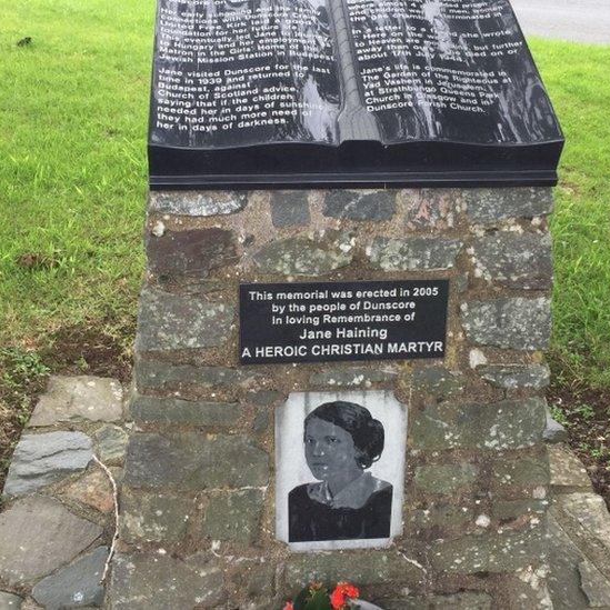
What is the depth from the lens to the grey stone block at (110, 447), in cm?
350.8
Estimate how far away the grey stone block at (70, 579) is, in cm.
284.0
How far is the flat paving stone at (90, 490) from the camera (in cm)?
326.2
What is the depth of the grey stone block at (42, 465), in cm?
339.3
